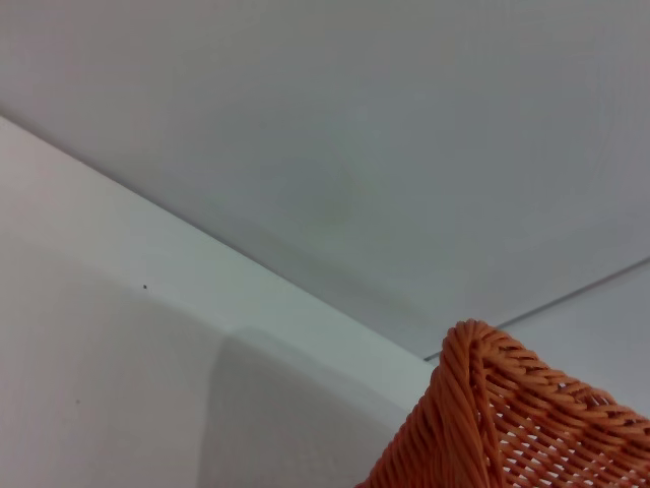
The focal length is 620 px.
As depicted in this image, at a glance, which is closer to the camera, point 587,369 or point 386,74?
point 386,74

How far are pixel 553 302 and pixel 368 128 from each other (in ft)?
0.670

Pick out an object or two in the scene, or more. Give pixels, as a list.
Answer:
- basket (507,418)

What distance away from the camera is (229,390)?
0.963 feet

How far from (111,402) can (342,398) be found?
0.150 m

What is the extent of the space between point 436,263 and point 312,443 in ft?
0.406

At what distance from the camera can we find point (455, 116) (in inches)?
10.82

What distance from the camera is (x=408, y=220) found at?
32.9 centimetres

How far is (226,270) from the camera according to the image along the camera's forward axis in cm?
33.0

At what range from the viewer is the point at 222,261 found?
0.331 metres

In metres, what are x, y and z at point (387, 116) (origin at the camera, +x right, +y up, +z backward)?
(0.030, 0.057, -0.272)

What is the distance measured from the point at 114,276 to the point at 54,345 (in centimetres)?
4.6

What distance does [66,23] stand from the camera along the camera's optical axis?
0.232 metres

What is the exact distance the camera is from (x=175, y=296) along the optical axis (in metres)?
0.295

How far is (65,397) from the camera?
0.231 meters

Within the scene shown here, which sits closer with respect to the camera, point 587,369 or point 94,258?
point 94,258

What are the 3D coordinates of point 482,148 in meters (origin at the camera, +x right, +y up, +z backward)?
(0.077, 0.046, -0.291)

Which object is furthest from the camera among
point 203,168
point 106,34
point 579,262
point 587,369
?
point 587,369
